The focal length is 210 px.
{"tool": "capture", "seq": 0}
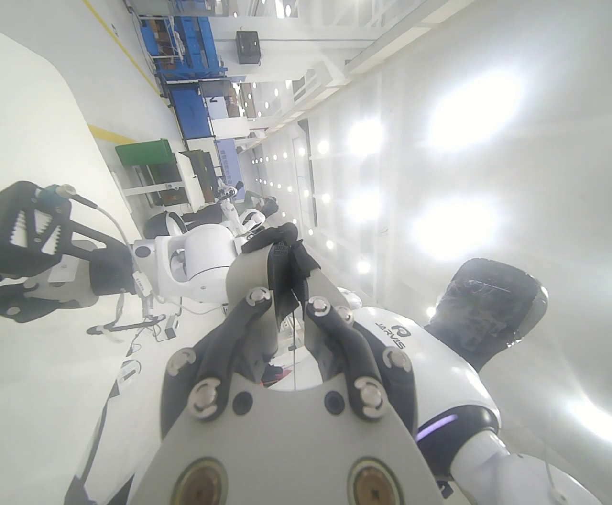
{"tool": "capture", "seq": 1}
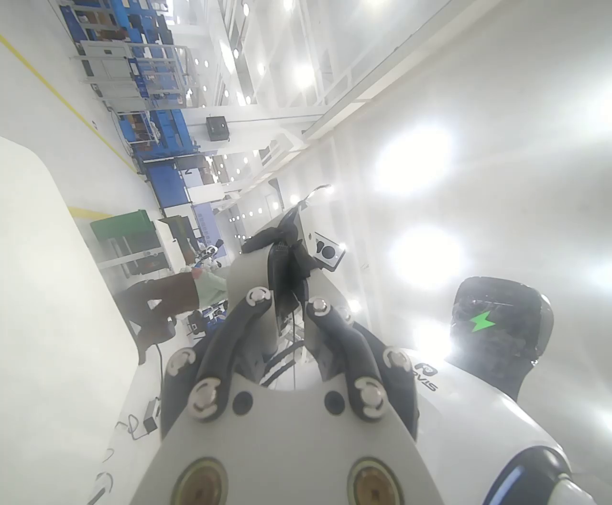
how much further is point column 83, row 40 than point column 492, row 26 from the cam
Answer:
approximately 1.17 m
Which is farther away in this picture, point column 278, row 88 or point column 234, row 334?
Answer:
point column 278, row 88
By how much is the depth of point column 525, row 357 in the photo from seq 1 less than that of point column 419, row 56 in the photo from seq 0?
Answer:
3.08 m
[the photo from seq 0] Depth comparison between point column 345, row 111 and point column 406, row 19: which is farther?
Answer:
point column 345, row 111
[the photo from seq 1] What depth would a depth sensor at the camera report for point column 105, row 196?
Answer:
approximately 2.76 m
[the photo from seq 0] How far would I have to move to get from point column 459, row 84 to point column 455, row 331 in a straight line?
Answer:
approximately 4.25 m
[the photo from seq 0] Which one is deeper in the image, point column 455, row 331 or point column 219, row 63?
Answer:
point column 219, row 63
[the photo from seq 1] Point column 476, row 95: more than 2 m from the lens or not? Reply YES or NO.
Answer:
YES
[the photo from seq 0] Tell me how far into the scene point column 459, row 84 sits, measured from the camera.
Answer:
approximately 3.13 m
